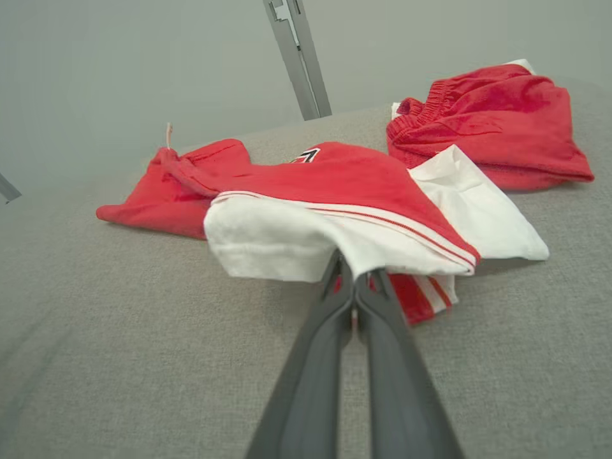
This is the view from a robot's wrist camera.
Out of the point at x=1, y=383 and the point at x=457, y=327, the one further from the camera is the point at x=1, y=383.
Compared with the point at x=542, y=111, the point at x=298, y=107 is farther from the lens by 18 inches.
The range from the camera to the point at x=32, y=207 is 20 inches.
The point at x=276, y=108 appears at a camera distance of 28 inches.
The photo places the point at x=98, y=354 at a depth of 9 inches.
